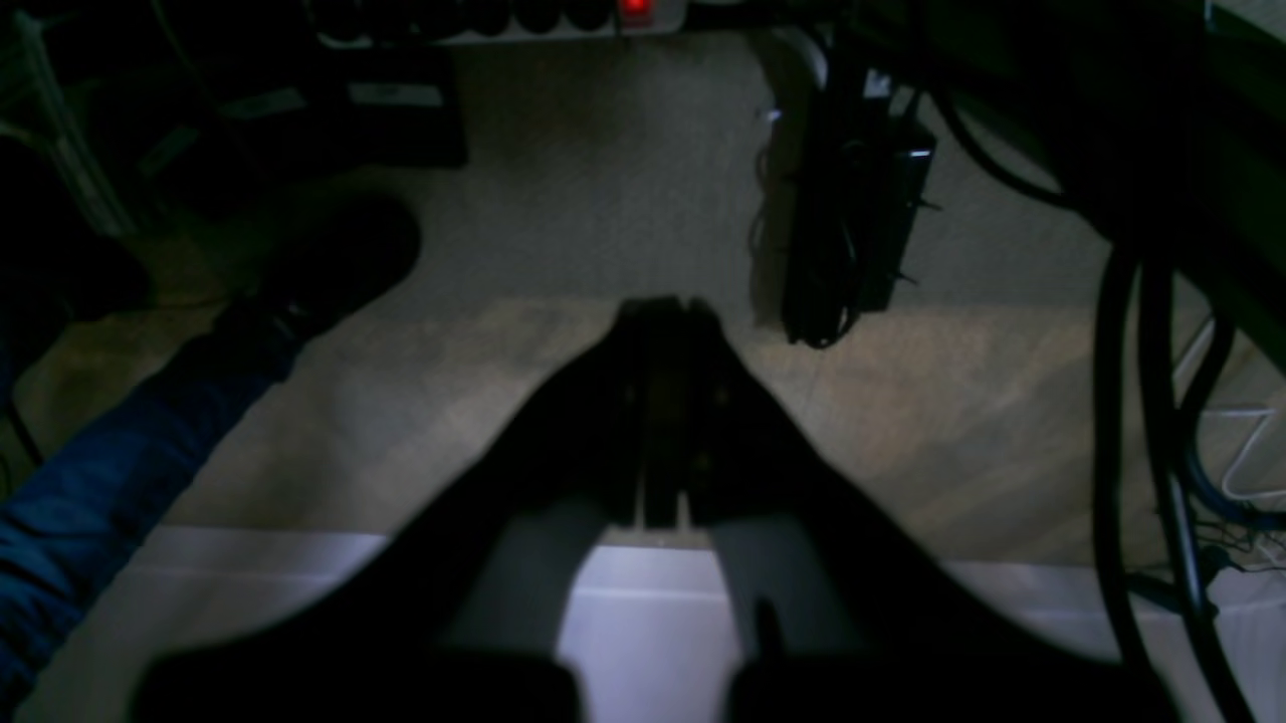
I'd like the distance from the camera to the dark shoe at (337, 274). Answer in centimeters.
About 74.3 cm.
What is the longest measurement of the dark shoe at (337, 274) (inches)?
About 9.0 in.
